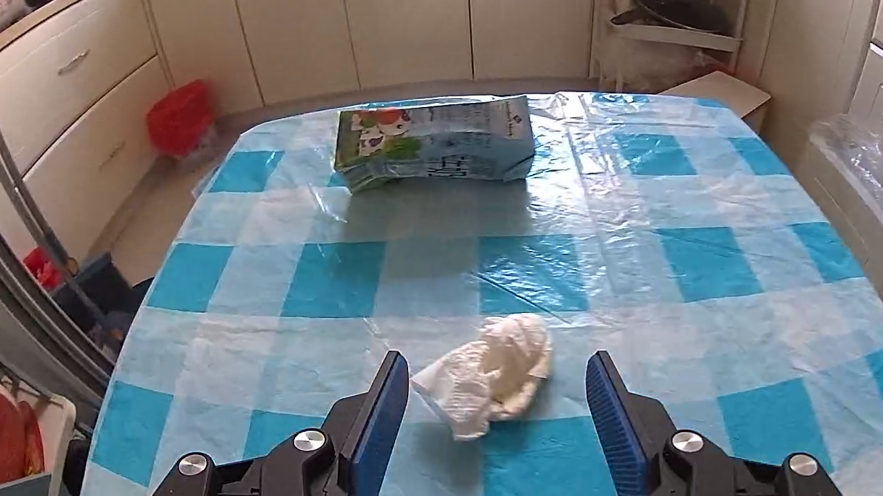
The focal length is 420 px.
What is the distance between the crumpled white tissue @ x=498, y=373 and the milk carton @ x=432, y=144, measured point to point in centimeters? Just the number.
14.1
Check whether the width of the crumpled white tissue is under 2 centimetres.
No.
